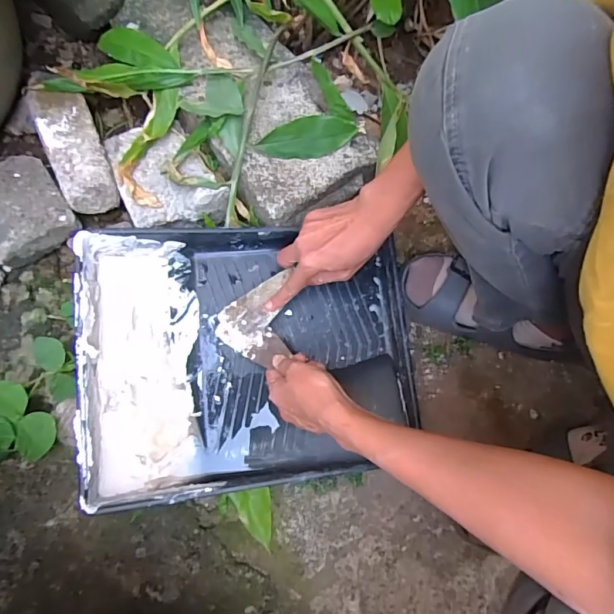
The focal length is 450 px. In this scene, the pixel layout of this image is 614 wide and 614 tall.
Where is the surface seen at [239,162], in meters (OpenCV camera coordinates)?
(-0.079, -0.169, 0.528)

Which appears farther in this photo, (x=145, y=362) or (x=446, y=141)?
(x=145, y=362)

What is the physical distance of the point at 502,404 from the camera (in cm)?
57.4

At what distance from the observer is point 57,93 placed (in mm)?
560

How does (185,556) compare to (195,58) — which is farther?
(195,58)

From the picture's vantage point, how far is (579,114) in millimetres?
222

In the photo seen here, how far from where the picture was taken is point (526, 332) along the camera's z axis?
1.684 feet

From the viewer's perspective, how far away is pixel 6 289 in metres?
0.554

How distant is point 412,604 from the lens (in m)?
0.491

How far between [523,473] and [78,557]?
1.458 feet

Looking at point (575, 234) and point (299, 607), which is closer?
point (575, 234)

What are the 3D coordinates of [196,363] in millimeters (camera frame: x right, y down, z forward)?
(-125, 64, 512)

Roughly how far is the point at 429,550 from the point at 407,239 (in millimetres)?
380

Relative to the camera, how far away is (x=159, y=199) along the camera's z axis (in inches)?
21.50

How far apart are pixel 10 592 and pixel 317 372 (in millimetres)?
380

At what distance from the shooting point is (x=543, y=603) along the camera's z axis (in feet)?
0.830

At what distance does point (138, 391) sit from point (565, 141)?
0.455 meters

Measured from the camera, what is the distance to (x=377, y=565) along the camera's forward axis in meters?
0.500

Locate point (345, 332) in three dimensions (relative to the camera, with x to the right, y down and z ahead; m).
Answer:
(0.046, 0.031, 0.544)

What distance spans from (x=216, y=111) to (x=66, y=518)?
48.0cm

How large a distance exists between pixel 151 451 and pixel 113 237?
9.21 inches

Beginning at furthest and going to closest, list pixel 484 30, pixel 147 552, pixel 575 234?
1. pixel 147 552
2. pixel 575 234
3. pixel 484 30

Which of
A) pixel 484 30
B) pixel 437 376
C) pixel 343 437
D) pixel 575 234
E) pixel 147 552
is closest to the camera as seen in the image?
pixel 484 30
